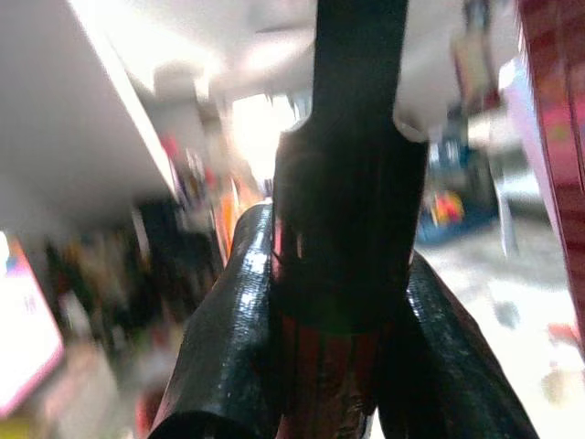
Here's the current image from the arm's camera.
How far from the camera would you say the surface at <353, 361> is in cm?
6.2 cm
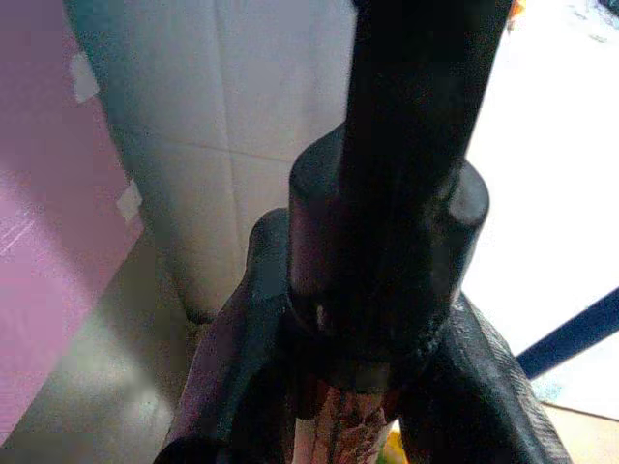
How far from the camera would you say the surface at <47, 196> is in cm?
28.7 cm
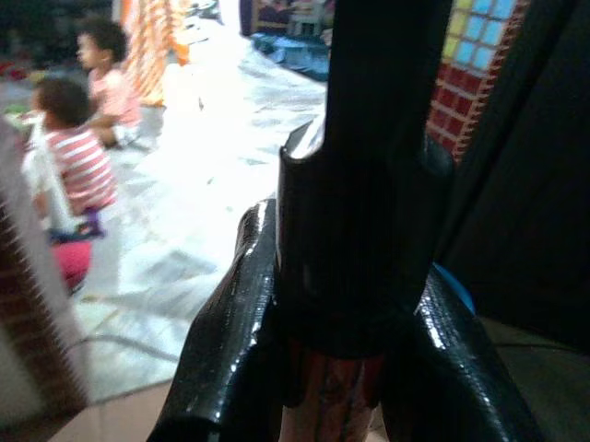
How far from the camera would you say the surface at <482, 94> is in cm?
81.7 cm
